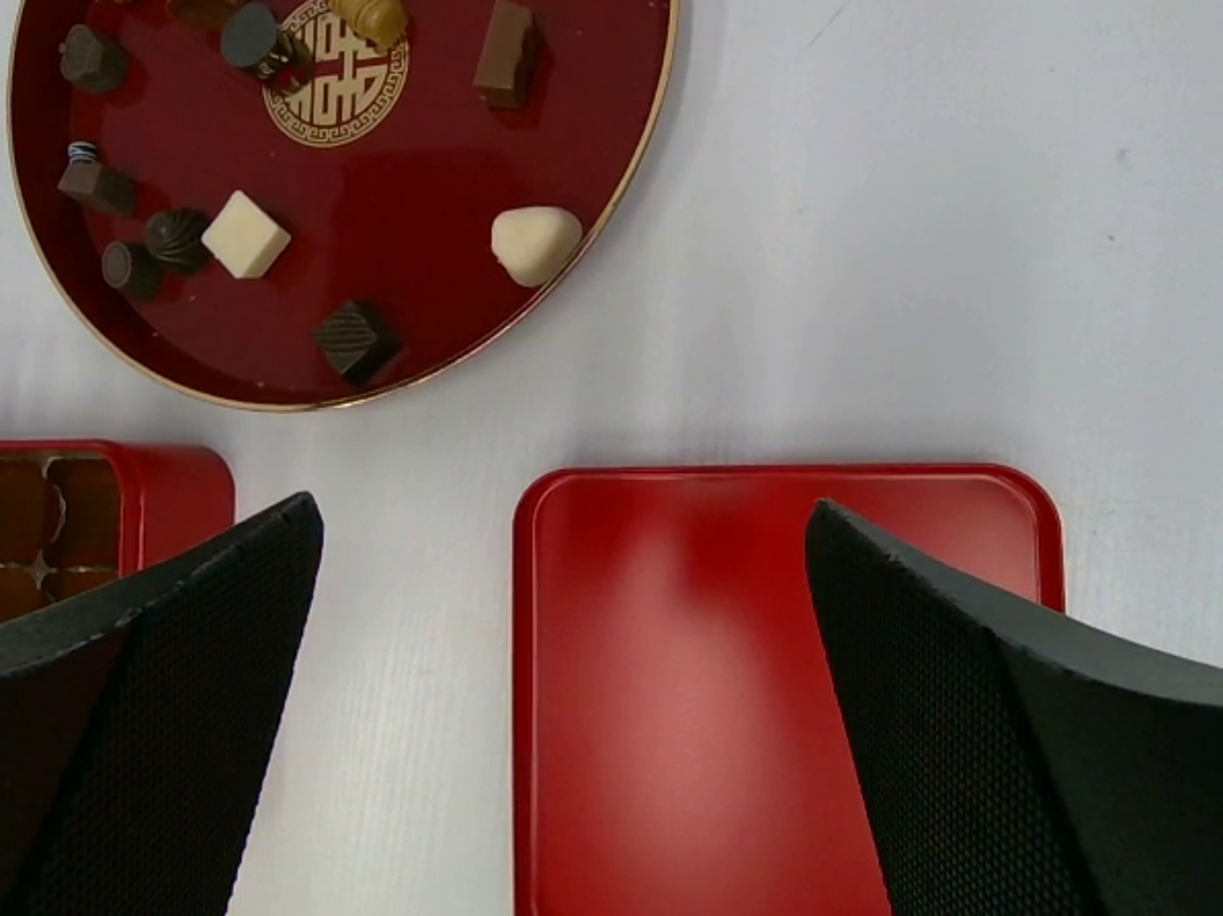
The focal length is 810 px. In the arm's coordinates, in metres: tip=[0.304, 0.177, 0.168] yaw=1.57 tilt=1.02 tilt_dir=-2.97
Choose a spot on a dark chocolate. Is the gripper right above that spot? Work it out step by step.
Dark chocolate: pixel (359, 343)
Where the gripper would land: (675, 520)
Gap right in the image ≈ -0.120 m
Gap up in the image ≈ 0.068 m
Image right, in the arm's axes = (cos(yaw), sin(yaw)) = (cos(1.57), sin(1.57)) = (0.001, 1.000)
Image up, in the arm's axes = (-sin(yaw), cos(yaw)) = (-1.000, 0.001)
Move = gap right · image right + gap up · image up = -0.120 · (0.001, 1.000) + 0.068 · (-1.000, 0.001) = (-0.068, -0.120) m
Goal = tip + move = (0.304, 0.177) + (-0.068, -0.120) = (0.236, 0.057) m
Distance to move = √((-0.068)² + (-0.120)²) = 0.138 m
Lined up (within 0.02 m)? 0.138 ≥ 0.02, so no
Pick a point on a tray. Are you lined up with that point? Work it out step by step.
Tray: pixel (687, 787)
Where the gripper would land: (675, 520)
Gap right in the image ≈ 0.002 m
Gap up in the image ≈ -0.095 m
Image right, in the arm's axes = (cos(yaw), sin(yaw)) = (cos(1.57), sin(1.57)) = (0.001, 1.000)
Image up, in the arm's axes = (-sin(yaw), cos(yaw)) = (-1.000, 0.001)
Move = gap right · image right + gap up · image up = 0.002 · (0.001, 1.000) + (-0.095) · (-1.000, 0.001) = (0.095, 0.002) m
Goal = tip + move = (0.304, 0.177) + (0.095, 0.002) = (0.399, 0.179) m
Distance to move = √(0.095² + 0.002²) = 0.095 m
Lined up (within 0.02 m)? 0.095 ≥ 0.02, so no
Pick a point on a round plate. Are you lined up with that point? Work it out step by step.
Round plate: pixel (388, 169)
Where the gripper would land: (675, 520)
Gap right in the image ≈ -0.116 m
Gap up in the image ≈ 0.143 m
Image right, in the arm's axes = (cos(yaw), sin(yaw)) = (cos(1.57), sin(1.57)) = (0.001, 1.000)
Image up, in the arm's axes = (-sin(yaw), cos(yaw)) = (-1.000, 0.001)
Move = gap right · image right + gap up · image up = -0.116 · (0.001, 1.000) + 0.143 · (-1.000, 0.001) = (-0.143, -0.116) m
Goal = tip + move = (0.304, 0.177) + (-0.143, -0.116) = (0.161, 0.061) m
Distance to move = √((-0.143)² + (-0.116)²) = 0.184 m
Lined up (within 0.02 m)? 0.184 ≥ 0.02, so no
